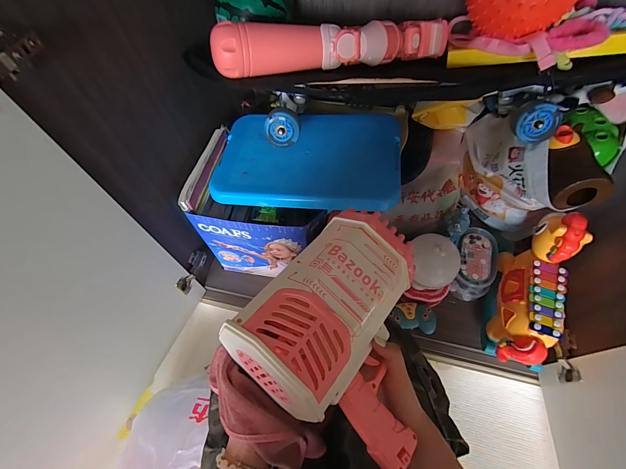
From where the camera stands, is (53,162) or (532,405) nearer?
(53,162)

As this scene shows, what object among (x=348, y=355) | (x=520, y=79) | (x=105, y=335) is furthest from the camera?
(x=105, y=335)

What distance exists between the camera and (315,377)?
10.33 inches

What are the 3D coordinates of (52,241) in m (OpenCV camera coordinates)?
(-0.371, 0.010, 0.439)

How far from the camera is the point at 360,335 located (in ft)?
0.99

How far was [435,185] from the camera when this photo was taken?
68.4 centimetres

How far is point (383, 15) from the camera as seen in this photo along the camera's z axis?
63.5 centimetres

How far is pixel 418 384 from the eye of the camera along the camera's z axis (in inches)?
15.66

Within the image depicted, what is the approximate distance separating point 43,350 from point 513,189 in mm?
884

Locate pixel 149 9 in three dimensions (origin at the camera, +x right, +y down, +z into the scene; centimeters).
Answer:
(-25.1, -34.7, 47.5)

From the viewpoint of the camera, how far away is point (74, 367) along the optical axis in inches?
21.60

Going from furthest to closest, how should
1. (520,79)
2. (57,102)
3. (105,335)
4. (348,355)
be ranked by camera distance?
(105,335) → (520,79) → (57,102) → (348,355)

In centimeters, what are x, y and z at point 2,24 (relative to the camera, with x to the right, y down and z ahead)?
(-30.1, -20.4, 29.9)

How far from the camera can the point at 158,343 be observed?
2.305ft

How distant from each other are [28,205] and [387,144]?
572 mm

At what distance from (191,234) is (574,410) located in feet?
2.74

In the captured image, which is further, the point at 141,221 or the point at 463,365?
the point at 463,365

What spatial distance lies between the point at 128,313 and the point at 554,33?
2.892 feet

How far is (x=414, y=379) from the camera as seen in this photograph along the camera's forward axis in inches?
15.77

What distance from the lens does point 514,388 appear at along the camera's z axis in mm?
685

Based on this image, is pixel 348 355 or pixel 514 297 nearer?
pixel 348 355

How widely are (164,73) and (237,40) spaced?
15.6 centimetres

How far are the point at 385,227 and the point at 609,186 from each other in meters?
0.42
